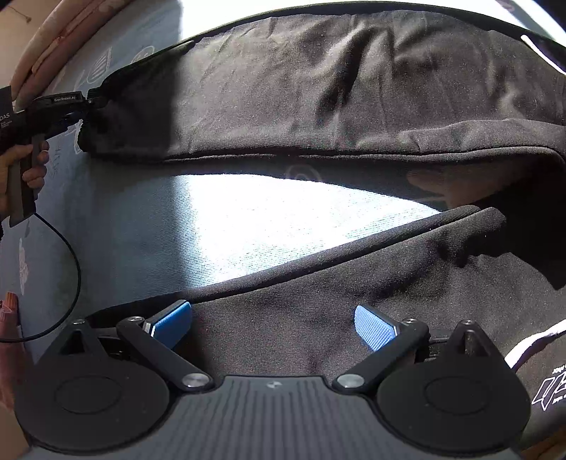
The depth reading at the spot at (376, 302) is 7 inches.
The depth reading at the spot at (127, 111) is 11 inches.
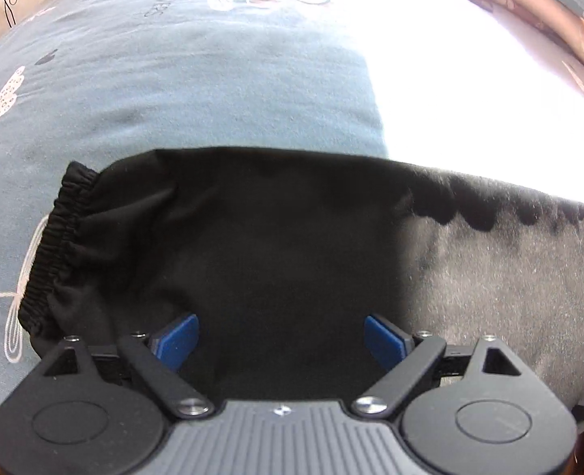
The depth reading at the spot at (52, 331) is 6 inches.
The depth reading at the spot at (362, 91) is 11 inches.
